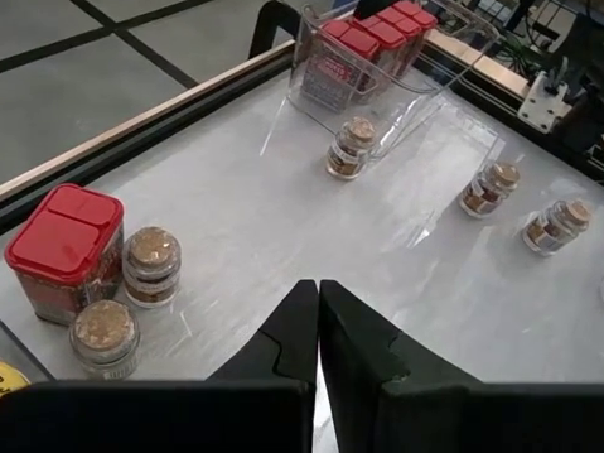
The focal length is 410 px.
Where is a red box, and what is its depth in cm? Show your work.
Position in the image: (66, 251)
Edge pixels: (20, 283), (122, 217)
Apparent size = sqrt((122 - 20)^2 + (283 - 217)^2) = 121 px
Physical size: about 7.1 cm
Distance = focal length * physical size / apparent size = 410 * 7.1 / 121 = 24.1 cm
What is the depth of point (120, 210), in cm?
26.3
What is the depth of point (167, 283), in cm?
29.3
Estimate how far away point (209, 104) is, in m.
0.46
